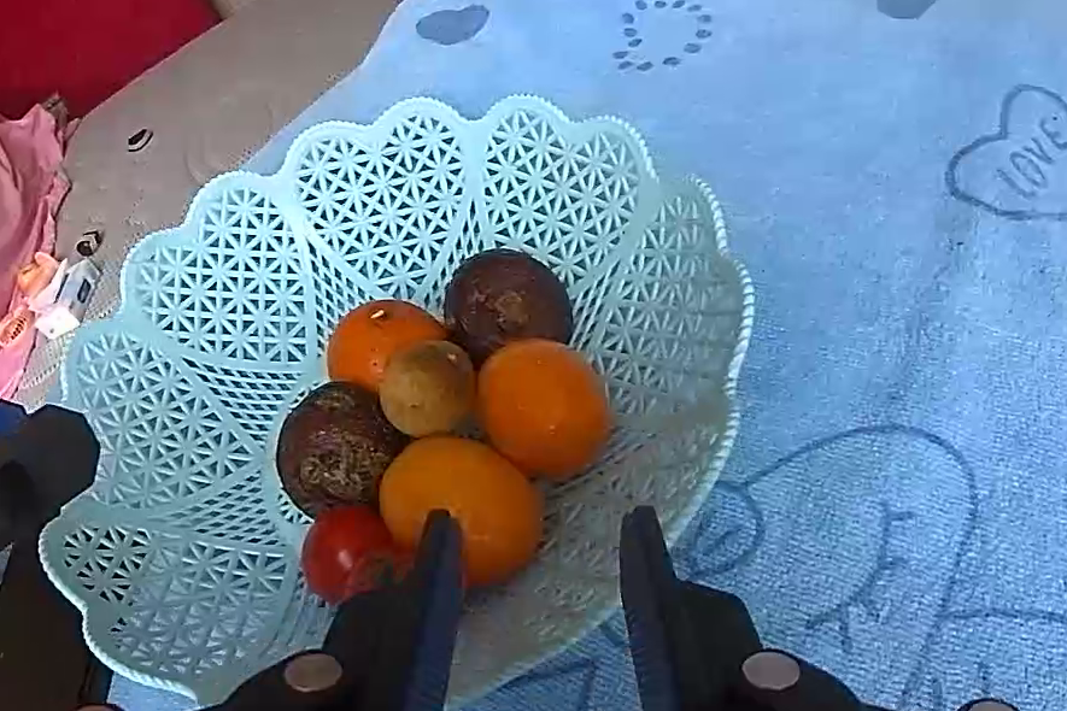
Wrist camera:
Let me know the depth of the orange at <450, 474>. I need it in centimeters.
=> Its depth is about 18.4 cm.
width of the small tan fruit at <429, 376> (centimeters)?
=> Around 2.6 cm across.
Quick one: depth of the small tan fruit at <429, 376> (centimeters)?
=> Its depth is about 19.6 cm.
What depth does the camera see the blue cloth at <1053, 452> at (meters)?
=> Looks like 0.164 m.
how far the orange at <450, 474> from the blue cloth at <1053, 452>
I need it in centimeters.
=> Approximately 16.2 cm.
